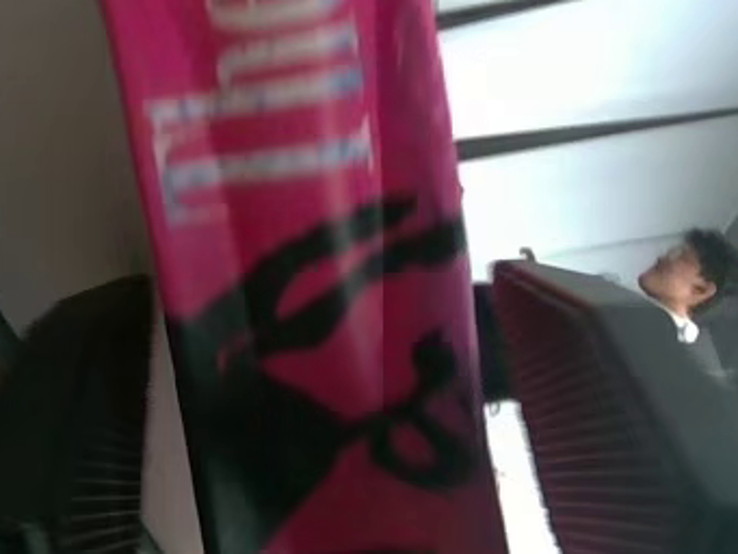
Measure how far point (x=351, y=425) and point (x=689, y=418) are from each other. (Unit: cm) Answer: 2.9cm
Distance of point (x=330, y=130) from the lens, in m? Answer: 0.076m
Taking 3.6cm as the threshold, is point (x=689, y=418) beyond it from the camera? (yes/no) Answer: yes
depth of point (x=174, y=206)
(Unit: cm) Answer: 7.8cm
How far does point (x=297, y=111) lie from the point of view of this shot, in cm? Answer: 7.5cm
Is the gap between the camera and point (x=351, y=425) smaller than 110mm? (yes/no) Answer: yes
